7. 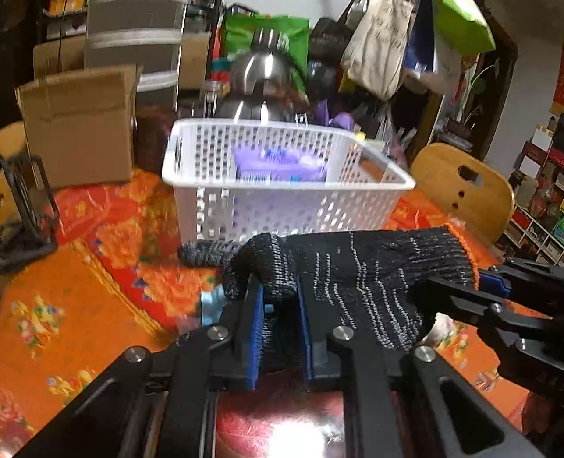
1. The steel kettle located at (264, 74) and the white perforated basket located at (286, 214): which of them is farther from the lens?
steel kettle
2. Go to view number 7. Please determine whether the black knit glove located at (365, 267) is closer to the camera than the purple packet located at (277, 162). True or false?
true
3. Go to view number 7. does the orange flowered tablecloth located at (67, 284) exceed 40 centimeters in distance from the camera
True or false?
false
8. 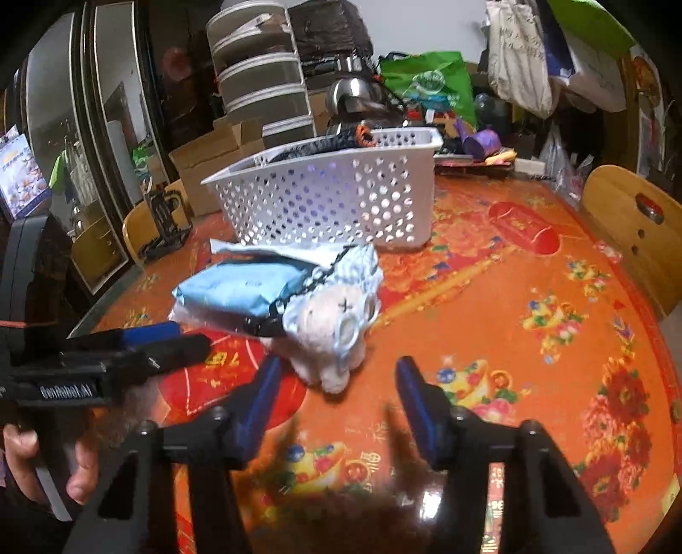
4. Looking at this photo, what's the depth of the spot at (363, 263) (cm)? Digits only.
19.6
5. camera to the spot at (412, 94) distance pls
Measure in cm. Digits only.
80.2
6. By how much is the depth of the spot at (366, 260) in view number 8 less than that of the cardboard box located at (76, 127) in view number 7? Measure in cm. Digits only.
12.0
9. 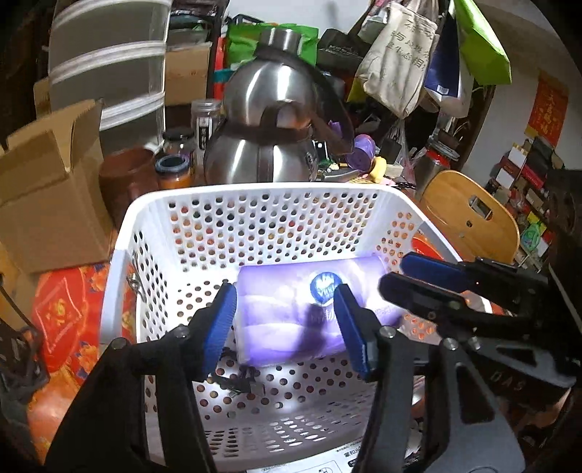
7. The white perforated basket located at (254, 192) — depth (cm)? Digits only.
21.2
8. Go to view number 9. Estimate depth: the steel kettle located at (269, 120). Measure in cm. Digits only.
22.6
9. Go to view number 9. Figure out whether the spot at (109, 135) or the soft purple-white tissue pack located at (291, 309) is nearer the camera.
soft purple-white tissue pack located at (291, 309)
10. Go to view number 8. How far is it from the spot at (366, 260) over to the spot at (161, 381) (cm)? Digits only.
23.0
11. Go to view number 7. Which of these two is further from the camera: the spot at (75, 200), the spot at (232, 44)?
spot at (232, 44)
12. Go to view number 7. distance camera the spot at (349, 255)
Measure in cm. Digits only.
14.4
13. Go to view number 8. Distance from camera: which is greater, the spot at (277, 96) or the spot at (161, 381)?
spot at (277, 96)
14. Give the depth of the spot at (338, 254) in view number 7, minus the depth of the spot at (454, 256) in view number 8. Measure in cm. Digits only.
-13.1
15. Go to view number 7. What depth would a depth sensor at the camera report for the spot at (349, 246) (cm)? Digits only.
15.1
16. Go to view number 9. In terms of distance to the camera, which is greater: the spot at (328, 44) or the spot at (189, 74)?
spot at (328, 44)
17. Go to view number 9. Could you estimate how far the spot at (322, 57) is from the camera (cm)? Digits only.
80.1
